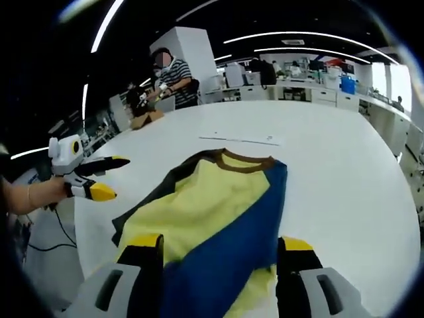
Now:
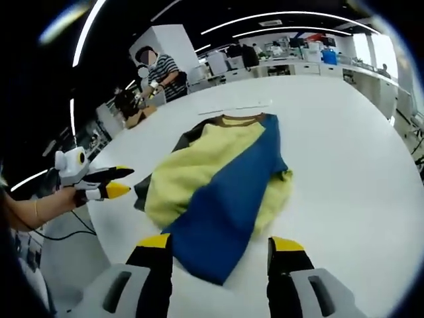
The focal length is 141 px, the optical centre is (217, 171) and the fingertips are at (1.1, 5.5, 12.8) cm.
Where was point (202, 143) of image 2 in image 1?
[188, 194]
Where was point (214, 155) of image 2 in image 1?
[199, 215]
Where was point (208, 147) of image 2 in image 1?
[194, 201]
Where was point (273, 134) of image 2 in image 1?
[277, 196]
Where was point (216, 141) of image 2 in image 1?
[206, 191]
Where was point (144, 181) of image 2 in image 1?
[122, 217]
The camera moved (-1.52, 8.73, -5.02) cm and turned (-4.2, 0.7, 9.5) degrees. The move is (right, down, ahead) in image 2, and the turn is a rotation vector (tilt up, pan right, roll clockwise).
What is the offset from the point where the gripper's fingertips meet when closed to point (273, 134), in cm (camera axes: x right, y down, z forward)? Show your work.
Same point in image 1: (277, 196)
Lens distortion: too large to triangulate
Depth ≈ 26.2 cm
Right of the camera ≈ 11.2 cm
Down from the camera ≈ -7.6 cm
From the fingertips = (right, down, depth) - fingertips = (11.2, -7.6, 26.2) - (1.1, 5.5, 12.8) = (10.1, -13.1, 13.4) cm
Between the fingers? no
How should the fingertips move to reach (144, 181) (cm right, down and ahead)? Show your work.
Same point in image 1: (122, 217)
Lens distortion: too large to triangulate
Depth ≈ 27.7 cm
Right of the camera ≈ -16.1 cm
Down from the camera ≈ 2.1 cm
From the fingertips = (right, down, depth) - fingertips = (-16.1, 2.1, 27.7) - (1.1, 5.5, 12.8) = (-17.2, -3.4, 14.9) cm
Between the fingers? no
